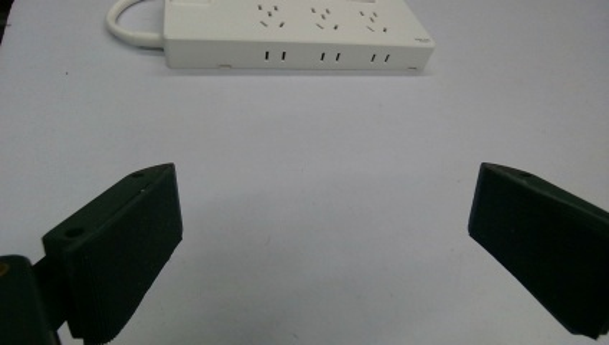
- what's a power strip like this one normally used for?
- plugging in several electrical devices
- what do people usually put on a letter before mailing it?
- a postage stamp
- Estimate how far from the lens the spot at <135, 197> is. [mm] No need to be exact. Write numbers in words.
- Seventy-three millimetres
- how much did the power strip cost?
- i can't tell its price from the photo.
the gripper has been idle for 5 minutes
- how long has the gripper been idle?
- 5 minutes
- closest to cam between the power strip at <293, 35> and the spot at <512, 293>?
- The spot at <512, 293>
- From where this photo was taken, how far away is the spot at <378, 190>, in mm? No need to be exact. Write numbers in words.
- One hundred ninety-three millimetres
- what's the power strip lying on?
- it's lying on a plain, pale flat surface.
